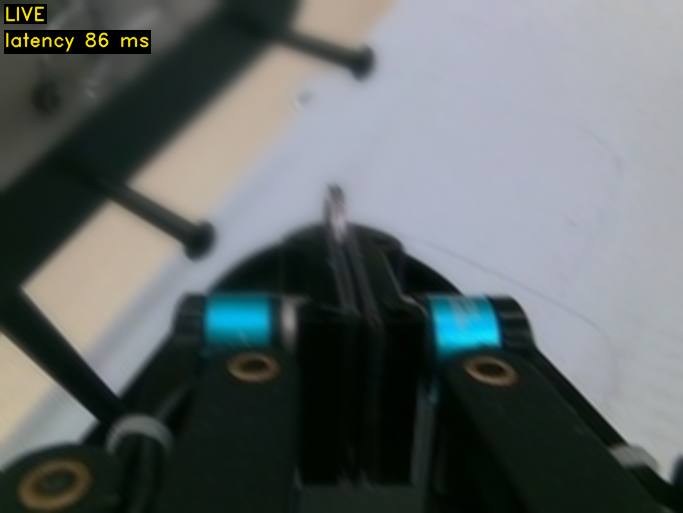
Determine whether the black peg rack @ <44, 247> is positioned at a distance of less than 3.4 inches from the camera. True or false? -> False.
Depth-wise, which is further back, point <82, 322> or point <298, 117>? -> Point <298, 117>.
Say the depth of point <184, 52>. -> 6.0 inches.
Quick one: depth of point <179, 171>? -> 15.9 inches.
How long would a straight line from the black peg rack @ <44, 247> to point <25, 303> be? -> 1.0 inches.
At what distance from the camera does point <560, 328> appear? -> 12.7 inches.
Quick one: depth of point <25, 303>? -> 6.1 inches.
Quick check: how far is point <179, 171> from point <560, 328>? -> 10.3 inches.
